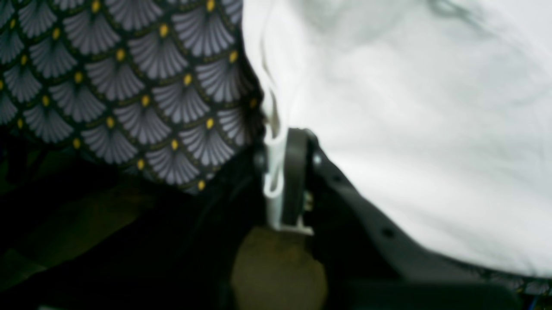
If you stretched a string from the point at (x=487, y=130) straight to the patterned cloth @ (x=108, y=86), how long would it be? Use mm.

213 millimetres

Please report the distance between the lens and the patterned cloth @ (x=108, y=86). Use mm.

135 millimetres

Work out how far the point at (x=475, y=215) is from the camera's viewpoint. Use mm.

135 millimetres

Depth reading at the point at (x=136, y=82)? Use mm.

133 millimetres

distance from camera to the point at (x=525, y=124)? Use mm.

122 millimetres

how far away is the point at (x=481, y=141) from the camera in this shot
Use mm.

127 millimetres

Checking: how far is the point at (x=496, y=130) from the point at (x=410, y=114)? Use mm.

47 millimetres

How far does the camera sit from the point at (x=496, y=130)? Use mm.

124 millimetres

